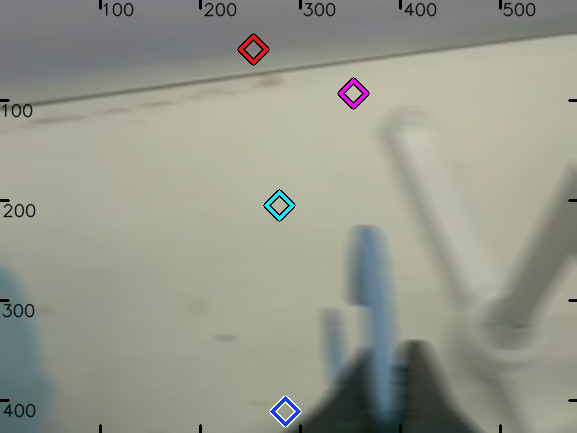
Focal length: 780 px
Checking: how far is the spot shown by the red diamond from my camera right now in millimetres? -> approx. 638 mm
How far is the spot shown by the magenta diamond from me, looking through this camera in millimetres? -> approx. 620 mm
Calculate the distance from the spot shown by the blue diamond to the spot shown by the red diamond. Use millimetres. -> approx. 302 mm
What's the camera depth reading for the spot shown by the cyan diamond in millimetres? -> approx. 553 mm
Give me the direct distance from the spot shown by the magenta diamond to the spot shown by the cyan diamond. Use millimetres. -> approx. 125 mm
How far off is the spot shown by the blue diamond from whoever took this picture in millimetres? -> approx. 467 mm
